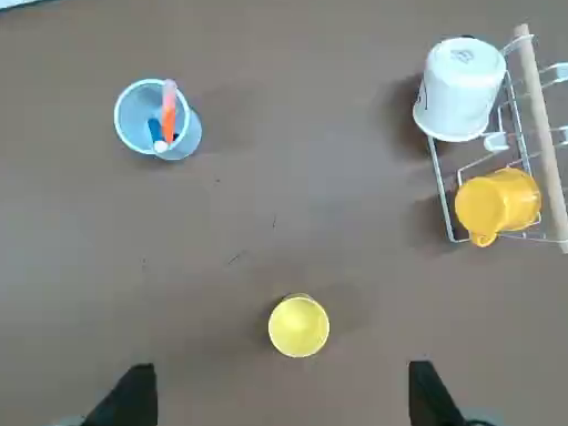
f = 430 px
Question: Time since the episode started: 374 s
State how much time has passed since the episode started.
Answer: 374 s

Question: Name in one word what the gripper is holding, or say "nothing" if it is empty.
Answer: nothing

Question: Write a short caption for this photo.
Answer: Cups and a rack on a brown surface

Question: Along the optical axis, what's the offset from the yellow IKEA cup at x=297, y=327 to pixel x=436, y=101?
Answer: -0.131 m, approximately.

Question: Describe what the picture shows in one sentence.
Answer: Two dark gripper fingers are at the bottom edge of a view of a brown surface with a small yellow cup, a light blue cup holding pens or similar items, and a white wire rack with a white cup and a yellow mug.

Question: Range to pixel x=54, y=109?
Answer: Around 0.628 m.

